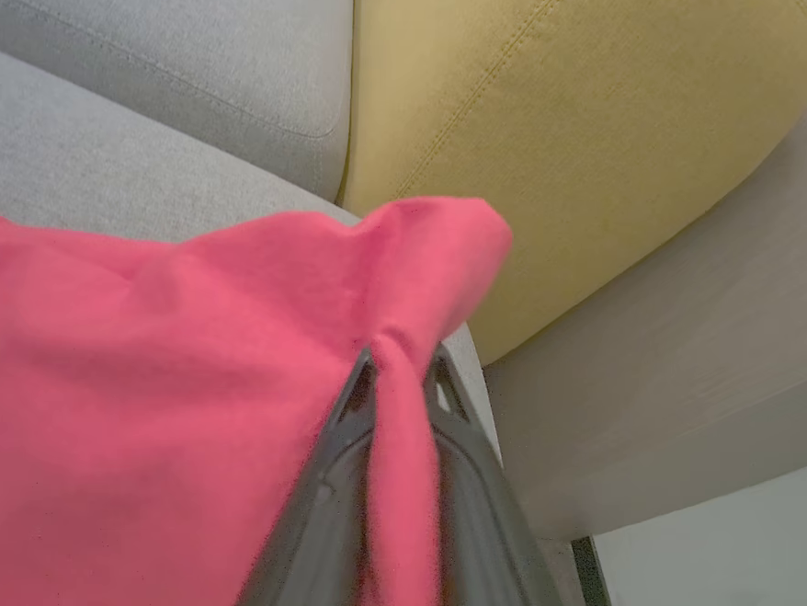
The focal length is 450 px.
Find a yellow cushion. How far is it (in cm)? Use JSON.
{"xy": [585, 83], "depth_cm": 34.2}
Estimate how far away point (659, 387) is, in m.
0.461
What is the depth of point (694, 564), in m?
0.615
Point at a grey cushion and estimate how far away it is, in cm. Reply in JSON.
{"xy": [201, 35], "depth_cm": 42.1}
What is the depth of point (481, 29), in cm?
35.4
